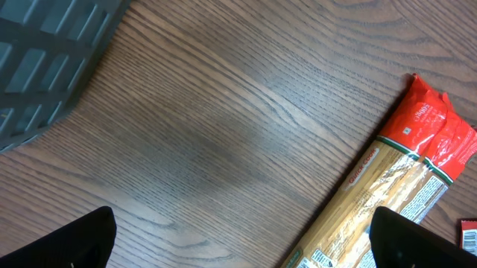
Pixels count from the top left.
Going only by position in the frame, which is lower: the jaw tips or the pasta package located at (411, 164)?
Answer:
The jaw tips.
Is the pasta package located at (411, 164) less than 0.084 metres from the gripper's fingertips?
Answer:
No.
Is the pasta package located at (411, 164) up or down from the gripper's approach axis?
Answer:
Down.
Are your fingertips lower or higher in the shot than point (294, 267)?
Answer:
Higher.
